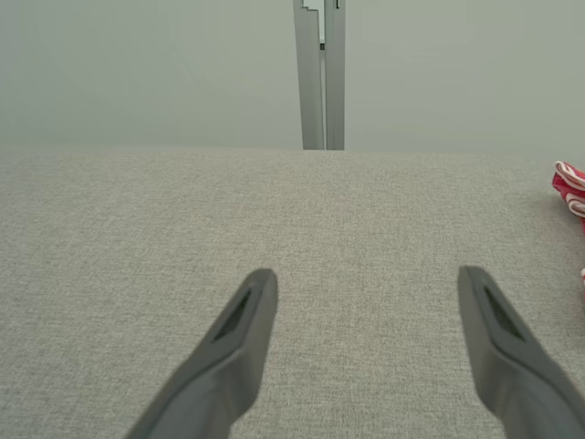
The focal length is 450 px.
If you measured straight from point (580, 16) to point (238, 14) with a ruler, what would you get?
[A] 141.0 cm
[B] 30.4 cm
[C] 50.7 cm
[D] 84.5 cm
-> C
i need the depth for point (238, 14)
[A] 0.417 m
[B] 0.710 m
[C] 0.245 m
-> B
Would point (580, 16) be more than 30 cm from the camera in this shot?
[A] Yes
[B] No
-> A
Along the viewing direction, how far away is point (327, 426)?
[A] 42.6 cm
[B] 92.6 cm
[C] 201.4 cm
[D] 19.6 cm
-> D
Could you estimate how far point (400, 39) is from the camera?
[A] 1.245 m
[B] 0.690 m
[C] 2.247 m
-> B
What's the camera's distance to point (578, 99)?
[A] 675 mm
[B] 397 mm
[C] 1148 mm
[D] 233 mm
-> A
